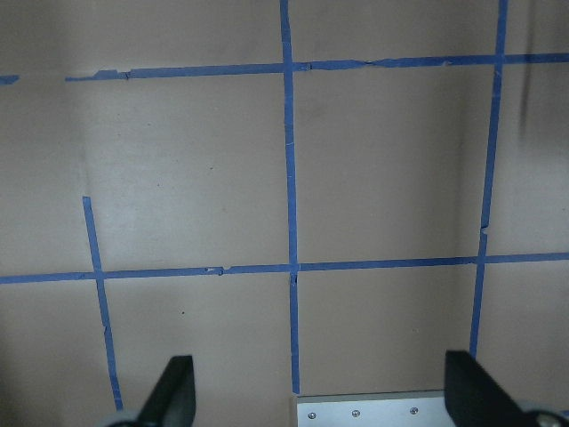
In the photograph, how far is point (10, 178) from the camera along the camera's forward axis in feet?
1.60

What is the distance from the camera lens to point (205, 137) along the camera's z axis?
1.570 feet

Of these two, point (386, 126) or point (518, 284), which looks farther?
point (518, 284)

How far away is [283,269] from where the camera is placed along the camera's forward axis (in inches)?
20.50

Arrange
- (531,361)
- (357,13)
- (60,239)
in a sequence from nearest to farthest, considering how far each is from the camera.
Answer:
(357,13) → (60,239) → (531,361)

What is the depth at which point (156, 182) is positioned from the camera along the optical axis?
49.1 centimetres

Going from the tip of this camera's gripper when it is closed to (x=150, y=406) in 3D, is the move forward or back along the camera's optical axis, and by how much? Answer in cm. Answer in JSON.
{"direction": "back", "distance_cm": 4.7}

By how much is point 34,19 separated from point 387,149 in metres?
0.42

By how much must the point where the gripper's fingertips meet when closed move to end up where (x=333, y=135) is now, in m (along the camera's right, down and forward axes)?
(0.043, -0.148, 0.319)

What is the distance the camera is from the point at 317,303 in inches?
20.97

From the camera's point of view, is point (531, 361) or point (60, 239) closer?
point (60, 239)

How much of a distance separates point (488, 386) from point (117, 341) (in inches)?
20.57

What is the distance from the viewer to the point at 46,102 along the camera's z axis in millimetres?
467

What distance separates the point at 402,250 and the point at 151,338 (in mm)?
343

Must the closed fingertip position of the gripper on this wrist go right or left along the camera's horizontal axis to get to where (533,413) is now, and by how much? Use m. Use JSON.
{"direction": "right", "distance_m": 0.052}

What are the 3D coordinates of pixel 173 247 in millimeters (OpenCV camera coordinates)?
(-139, 42, 512)

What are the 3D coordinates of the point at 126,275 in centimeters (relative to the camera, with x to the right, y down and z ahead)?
(-20.1, 7.8, 52.1)

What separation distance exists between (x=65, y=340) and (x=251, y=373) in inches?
9.78

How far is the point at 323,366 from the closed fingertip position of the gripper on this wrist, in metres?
0.42

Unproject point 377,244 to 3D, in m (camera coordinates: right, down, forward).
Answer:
(0.113, 0.038, 0.513)

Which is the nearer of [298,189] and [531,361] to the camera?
[298,189]

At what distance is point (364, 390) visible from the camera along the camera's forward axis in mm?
567

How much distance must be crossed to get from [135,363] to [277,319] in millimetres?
201

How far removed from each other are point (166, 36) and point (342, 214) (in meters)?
0.28

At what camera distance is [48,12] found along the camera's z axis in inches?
17.46

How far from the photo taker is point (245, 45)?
454 millimetres

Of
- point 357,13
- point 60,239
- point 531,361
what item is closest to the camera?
point 357,13
